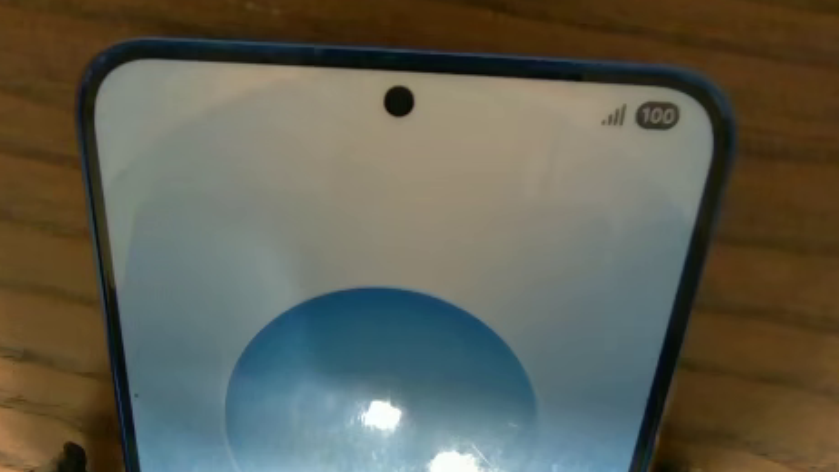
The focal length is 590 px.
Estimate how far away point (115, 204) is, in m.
0.07
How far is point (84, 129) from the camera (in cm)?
7.0
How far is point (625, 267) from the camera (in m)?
0.07
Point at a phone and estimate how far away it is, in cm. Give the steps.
Pixel: (402, 226)
Opposite edges: (108, 327), (682, 335)
Apparent size = sqrt((682 - 108)^2 + (335 - 327)^2) = 574 px
Real size ≈ 7.5 cm
Distance from the camera = focal length * real size / apparent size = 590 * 7.5 / 574 = 7.7 cm
